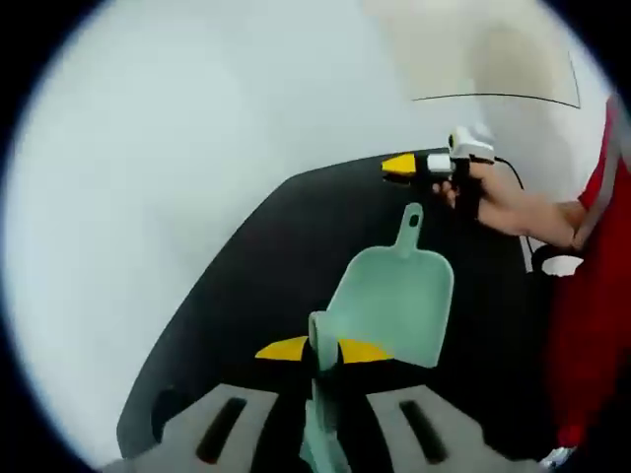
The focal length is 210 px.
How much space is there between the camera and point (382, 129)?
0.55 meters

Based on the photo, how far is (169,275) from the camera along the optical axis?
45.5 centimetres

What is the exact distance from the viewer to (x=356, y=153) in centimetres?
64.3

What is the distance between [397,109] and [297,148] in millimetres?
395

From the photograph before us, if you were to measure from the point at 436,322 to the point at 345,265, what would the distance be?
0.16m

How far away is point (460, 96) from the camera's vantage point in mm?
354

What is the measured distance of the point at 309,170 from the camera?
0.75 m

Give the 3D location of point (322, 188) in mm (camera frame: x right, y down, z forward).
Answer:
(1, -149, 570)

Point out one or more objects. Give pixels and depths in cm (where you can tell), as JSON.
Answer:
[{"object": "mint-green dustpan", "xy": [394, 301], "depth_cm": 23.8}, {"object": "mint-green broom handle", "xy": [319, 330]}, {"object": "black tabletop", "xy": [266, 266], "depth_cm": 40.8}]

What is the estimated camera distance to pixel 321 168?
28.28 inches

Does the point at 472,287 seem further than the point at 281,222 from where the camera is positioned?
No

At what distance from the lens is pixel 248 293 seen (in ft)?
1.21

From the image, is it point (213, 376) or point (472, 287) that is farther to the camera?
point (213, 376)

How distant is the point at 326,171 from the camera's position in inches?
26.08

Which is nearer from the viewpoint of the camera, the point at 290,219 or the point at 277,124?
the point at 290,219

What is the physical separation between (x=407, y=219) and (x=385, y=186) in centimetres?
15.9

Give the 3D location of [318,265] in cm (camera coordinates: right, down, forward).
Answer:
(-0.6, 3.9, 34.6)

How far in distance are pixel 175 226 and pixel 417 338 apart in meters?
0.60
